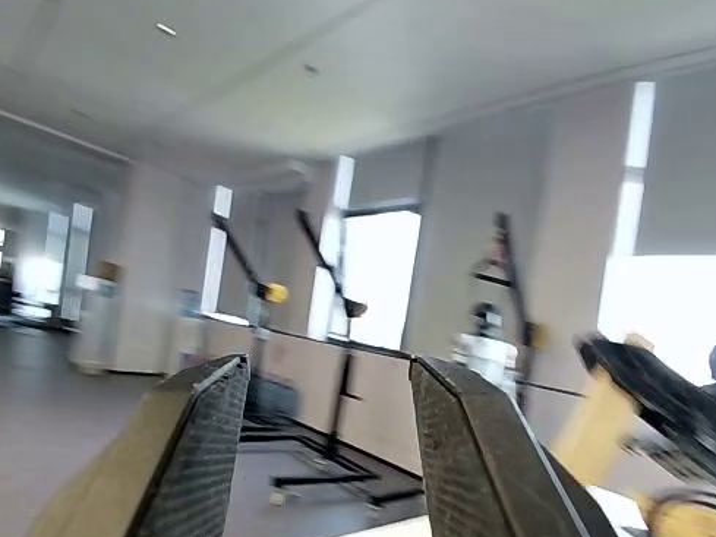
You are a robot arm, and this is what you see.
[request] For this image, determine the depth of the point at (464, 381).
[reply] Roughly 7.8 centimetres from the viewpoint.
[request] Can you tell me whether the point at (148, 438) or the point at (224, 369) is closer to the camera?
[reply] Going with the point at (148, 438).
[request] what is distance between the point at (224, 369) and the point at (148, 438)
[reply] ~2.5 centimetres
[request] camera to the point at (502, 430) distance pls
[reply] It's 6.5 centimetres away.
